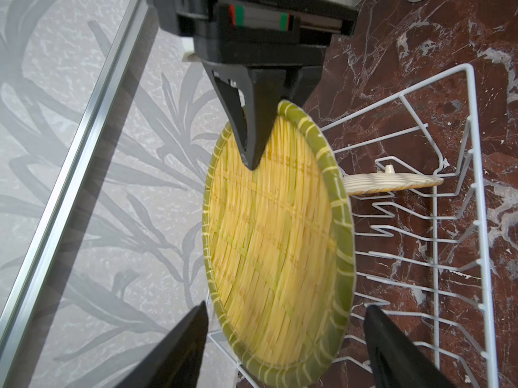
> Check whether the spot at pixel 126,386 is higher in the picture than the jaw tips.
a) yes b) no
b)
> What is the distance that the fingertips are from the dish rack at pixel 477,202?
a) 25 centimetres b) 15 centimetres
b)
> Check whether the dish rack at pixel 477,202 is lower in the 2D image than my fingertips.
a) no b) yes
a)
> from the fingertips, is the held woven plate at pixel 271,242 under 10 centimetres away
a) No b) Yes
b)
